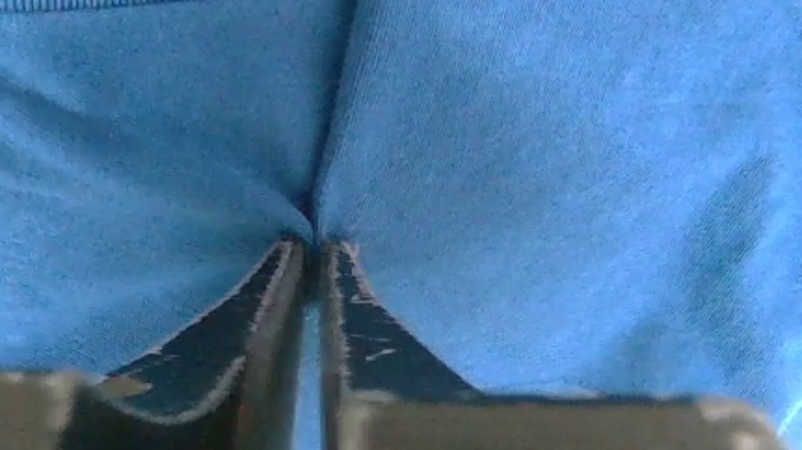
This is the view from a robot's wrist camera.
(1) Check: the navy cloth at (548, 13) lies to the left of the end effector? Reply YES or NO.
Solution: NO
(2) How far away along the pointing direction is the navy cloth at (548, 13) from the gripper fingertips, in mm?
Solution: 22 millimetres forward.
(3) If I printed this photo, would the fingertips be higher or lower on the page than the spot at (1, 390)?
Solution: Higher.
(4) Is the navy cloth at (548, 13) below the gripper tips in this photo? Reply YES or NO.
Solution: NO.
